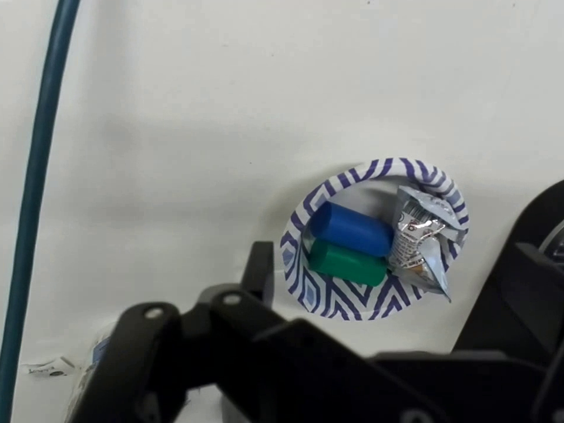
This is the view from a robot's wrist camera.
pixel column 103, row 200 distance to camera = 307 mm.
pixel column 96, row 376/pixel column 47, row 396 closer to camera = Pixel column 96, row 376.
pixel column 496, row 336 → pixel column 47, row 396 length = 417 mm.
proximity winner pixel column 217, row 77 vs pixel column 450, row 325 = Pixel column 217, row 77.
